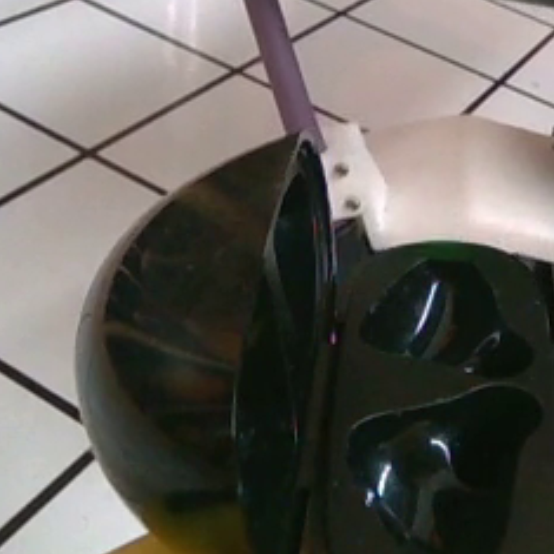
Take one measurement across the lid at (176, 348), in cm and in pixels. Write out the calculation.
Physical size ≈ 2.0 cm
Edge pixels: (78, 335), (317, 367)
Size in pixels = √((317 - 78)² + (367 - 335)²) = 241 px
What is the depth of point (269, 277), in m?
0.073
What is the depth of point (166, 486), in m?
0.061
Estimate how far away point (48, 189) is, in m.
0.346
